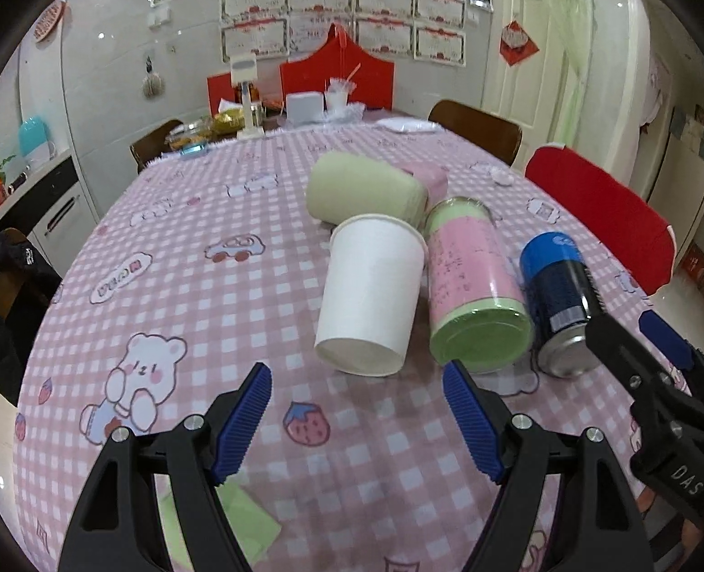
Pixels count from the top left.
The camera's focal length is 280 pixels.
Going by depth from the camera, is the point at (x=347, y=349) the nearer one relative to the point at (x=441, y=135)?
yes

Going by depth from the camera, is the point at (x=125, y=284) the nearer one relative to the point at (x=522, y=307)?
no

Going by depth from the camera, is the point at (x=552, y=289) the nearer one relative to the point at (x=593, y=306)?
no

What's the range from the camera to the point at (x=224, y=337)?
196 mm

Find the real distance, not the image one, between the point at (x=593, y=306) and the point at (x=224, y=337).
266 mm

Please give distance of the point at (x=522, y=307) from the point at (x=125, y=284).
359 mm

